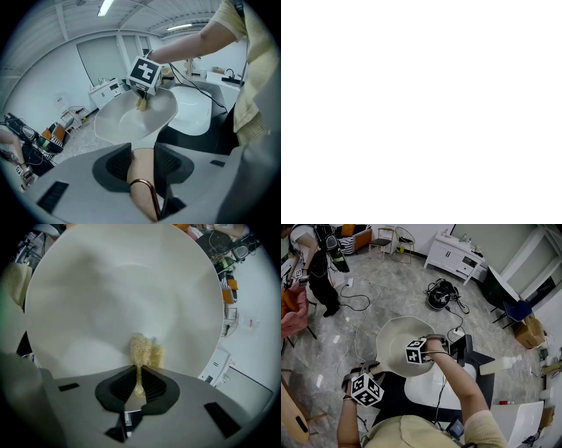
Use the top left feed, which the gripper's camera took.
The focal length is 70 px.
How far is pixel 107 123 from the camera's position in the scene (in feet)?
0.820

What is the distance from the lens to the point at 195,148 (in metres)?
0.156

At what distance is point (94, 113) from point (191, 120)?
283.3 cm

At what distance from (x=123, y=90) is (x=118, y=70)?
0.901 meters

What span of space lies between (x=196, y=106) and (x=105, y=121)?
45.5cm

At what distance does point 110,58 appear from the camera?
6.848ft

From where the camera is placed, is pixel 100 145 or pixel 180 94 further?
pixel 100 145

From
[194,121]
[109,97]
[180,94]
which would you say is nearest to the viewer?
[194,121]

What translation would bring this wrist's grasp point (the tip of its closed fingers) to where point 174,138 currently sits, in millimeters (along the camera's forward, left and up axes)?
(94, -101, -40)

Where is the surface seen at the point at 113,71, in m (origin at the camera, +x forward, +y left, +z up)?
(2.377, 1.181, 1.626)

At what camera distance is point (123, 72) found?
2.662 metres

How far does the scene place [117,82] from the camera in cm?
208.7

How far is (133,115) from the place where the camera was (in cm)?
30.3

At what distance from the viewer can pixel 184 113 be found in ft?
0.983

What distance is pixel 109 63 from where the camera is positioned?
83.55 inches

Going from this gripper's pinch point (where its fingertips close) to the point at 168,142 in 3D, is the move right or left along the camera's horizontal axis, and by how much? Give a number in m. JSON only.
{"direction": "right", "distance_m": 0.078}

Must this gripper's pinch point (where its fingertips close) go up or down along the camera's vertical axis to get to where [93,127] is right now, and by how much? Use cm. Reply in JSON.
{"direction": "down", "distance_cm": 40.2}

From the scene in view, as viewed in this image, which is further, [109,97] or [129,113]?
[109,97]

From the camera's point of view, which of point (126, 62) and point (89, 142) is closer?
point (89, 142)

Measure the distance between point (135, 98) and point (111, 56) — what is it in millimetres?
3014

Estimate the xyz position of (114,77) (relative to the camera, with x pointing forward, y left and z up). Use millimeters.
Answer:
(2483, 1161, 1410)

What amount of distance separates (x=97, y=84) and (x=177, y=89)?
106.17 inches

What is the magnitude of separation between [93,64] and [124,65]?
1311 mm

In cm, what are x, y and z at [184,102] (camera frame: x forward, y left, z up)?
(36.1, -25.8, 5.5)

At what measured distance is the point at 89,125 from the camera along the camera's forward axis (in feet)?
5.566

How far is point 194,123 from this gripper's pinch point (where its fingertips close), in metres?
0.248

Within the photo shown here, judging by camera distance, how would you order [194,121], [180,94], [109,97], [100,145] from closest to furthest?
[194,121]
[180,94]
[100,145]
[109,97]
